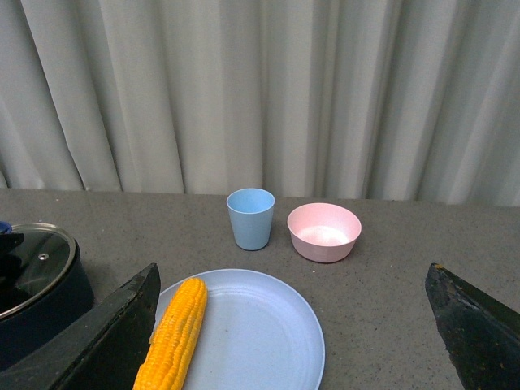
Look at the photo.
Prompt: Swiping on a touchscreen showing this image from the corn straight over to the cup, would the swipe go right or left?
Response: right

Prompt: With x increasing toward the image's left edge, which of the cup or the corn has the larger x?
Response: the corn

